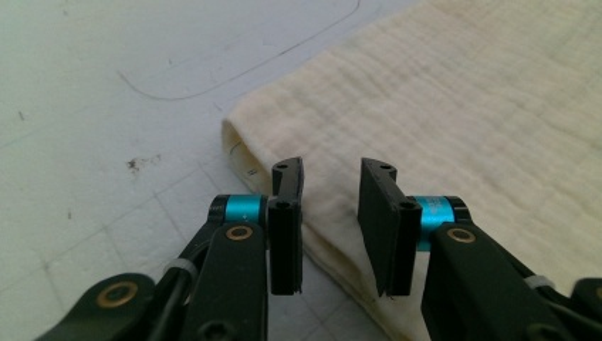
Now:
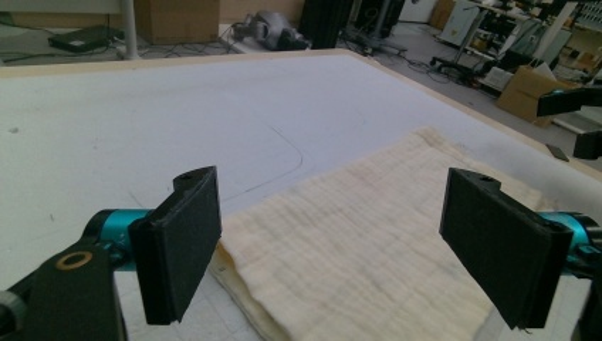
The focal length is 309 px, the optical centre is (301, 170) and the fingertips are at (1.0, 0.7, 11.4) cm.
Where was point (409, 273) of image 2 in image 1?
[544, 160]
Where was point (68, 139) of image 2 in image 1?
[28, 5]
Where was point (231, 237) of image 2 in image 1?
[259, 128]
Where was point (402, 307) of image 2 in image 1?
[534, 217]
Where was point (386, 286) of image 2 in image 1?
[508, 182]
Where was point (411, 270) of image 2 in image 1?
[546, 155]
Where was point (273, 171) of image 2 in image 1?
[318, 20]
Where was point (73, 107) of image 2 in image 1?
out of view
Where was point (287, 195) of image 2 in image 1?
[342, 52]
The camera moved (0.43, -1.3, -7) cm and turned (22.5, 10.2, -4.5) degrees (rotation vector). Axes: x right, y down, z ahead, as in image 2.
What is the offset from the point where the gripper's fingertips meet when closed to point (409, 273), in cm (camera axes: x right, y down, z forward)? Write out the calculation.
Same point in image 1: (544, 160)
Lens distortion: small
With the camera's turn undone = (544, 160) rotated by (-22.5, -10.2, 4.5) degrees = (474, 297)
Disparity in x = 474 - 409 = 65 px
Pixels from centre = 474 - 301 = 173 px
Depth = (focal length * move right - pixels from centre * move ahead) / disparity = (309 * 0.43 - 173 * (-7)) / 65 = (132.87 - (-1211)) / 65 = 1343.87 / 65 = 20.7 cm
Right of the camera = (x - centre x) * depth / focal length = (409 - 301) * 20.7 / 309 = 7.2 cm
Down from the camera = (y - centre y) * depth / focal length = (273 - 170) * 20.7 / 309 = 6.9 cm
From the fingertips = (right, down, depth) - fingertips = (7.2, 6.9, 20.7) - (1.0, 0.7, 11.4) = (6.2, 6.2, 9.3) cm
Between the fingers? no
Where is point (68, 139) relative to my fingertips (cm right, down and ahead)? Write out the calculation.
Same point in image 1: (28, 5)
Lens distortion: small
With the camera's turn undone = (28, 5) rotated by (-22.5, -10.2, 4.5) degrees = (-26, 102)
Disparity in x = -26 - 68 = -94 px
Pixels from centre = -26 - 301 = -327 px
Depth = (focal length * move right - pixels from centre * move ahead) / disparity = (309 * 0.43 - (-327) * (-7)) / (-94) = (132.87 - 2289) / (-94) = -2156.13 / (-94) = 22.9 cm
Right of the camera: about -17.4 cm
Down from the camera: about -2.3 cm
From the fingertips = (right, down, depth) - fingertips = (-17.4, -2.3, 22.9) - (1.0, 0.7, 11.4) = (-18.4, -3.0, 11.5) cm
Between the fingers? no
